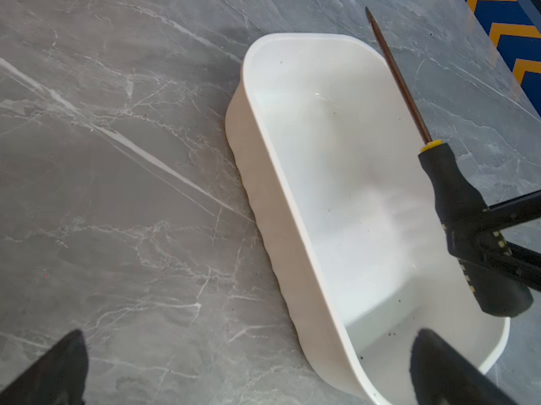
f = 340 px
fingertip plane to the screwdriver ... 2.7 inches
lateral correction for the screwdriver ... Right
